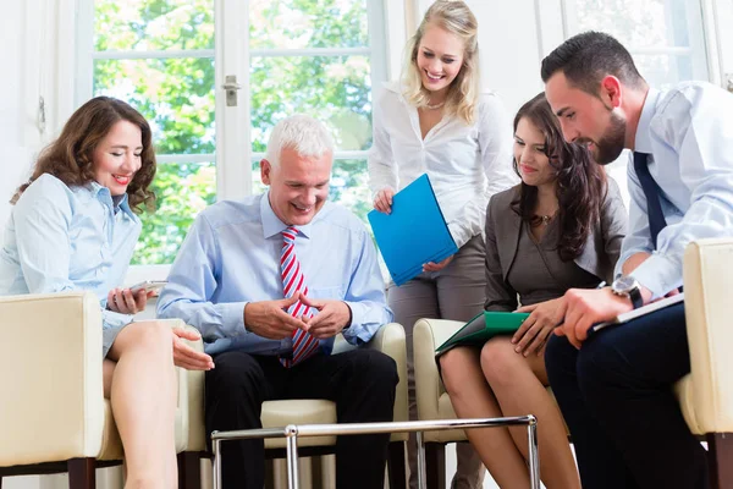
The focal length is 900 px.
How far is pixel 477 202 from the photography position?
2625mm

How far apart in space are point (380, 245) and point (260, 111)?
962mm

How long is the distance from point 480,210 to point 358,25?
112 cm

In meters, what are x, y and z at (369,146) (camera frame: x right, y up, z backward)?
(0.01, 0.36, -3.31)

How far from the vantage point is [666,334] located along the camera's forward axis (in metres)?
1.55

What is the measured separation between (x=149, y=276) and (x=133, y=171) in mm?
867

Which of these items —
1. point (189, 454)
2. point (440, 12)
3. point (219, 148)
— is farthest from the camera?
point (219, 148)

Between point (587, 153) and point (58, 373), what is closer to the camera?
point (58, 373)

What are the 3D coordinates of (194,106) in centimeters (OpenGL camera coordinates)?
(-63, 50, -327)

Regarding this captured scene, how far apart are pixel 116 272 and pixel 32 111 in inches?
42.7

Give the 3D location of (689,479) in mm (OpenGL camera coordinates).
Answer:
(564, -410, -1562)

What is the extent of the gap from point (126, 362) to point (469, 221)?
1.17m

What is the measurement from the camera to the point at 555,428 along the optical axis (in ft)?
6.18

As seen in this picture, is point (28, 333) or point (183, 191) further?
point (183, 191)

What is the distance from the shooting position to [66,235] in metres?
2.06

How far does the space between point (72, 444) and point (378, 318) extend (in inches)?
33.9

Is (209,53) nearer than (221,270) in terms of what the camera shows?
No

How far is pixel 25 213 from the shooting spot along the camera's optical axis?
2.05m

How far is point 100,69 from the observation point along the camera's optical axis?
331 centimetres

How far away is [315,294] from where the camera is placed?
2324 millimetres

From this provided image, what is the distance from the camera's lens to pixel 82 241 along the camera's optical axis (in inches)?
83.9

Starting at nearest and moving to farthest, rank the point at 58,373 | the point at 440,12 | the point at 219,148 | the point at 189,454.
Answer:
the point at 58,373
the point at 189,454
the point at 440,12
the point at 219,148

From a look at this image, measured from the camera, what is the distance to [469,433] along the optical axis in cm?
201
